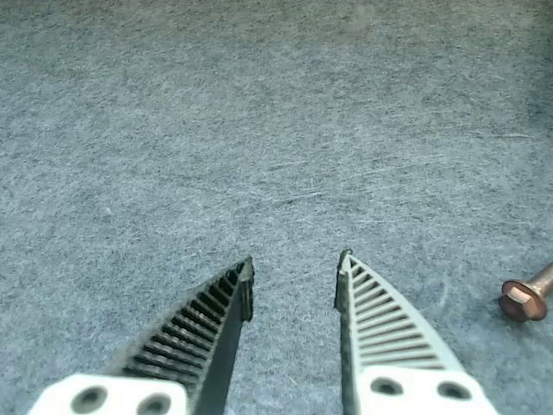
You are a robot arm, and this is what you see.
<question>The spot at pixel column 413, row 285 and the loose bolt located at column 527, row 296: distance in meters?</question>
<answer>0.05 meters</answer>
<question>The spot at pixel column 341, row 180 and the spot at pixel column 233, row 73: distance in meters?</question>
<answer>0.13 meters</answer>
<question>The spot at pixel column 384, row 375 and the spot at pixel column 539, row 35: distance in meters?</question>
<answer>0.31 meters</answer>
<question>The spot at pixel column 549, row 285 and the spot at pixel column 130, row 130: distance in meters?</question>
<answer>0.27 meters</answer>
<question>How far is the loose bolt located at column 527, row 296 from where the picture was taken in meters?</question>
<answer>0.17 meters</answer>
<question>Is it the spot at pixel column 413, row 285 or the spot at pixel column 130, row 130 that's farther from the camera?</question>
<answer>the spot at pixel column 130, row 130</answer>
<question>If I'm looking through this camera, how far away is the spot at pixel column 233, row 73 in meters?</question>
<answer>0.30 meters</answer>
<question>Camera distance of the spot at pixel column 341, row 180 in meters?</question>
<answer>0.24 meters</answer>
